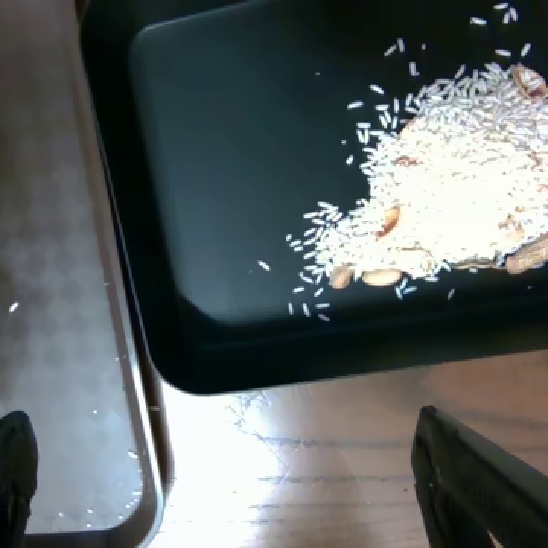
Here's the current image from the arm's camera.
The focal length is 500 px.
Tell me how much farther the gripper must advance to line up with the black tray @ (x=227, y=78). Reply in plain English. The black tray: 18.5 cm.
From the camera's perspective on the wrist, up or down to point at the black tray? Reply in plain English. Nudge it up.
